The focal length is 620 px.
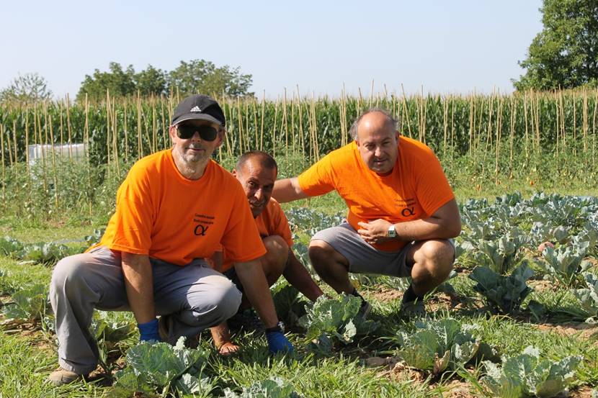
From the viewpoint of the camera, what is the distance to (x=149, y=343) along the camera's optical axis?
301 cm

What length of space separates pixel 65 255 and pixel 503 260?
14.6 ft

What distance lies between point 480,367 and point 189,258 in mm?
1676

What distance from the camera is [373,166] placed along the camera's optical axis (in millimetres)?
4020

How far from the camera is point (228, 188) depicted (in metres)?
3.53

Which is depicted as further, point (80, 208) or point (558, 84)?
point (558, 84)

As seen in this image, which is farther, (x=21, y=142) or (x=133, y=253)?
(x=21, y=142)

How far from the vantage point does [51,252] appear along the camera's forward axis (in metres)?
6.63

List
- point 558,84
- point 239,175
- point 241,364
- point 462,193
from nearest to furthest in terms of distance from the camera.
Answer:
point 241,364
point 239,175
point 462,193
point 558,84

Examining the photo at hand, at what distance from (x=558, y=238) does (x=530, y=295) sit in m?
1.89

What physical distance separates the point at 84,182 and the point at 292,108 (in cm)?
490

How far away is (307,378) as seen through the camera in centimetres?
302

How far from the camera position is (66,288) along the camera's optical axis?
10.4ft

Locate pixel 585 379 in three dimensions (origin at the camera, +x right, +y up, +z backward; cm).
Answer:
(132, -83, -288)

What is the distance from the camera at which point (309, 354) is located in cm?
337

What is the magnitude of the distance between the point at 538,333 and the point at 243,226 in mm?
1766

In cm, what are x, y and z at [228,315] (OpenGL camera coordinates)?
(-38, -64, -340)

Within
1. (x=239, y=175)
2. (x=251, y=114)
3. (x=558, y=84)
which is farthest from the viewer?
(x=558, y=84)

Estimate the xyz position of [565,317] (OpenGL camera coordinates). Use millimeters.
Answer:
(1648, -734, -3855)

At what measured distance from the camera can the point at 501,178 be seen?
14.8 m

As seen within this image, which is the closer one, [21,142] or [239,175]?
[239,175]

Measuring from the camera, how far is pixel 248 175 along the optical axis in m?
3.91

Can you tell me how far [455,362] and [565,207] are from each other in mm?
4282
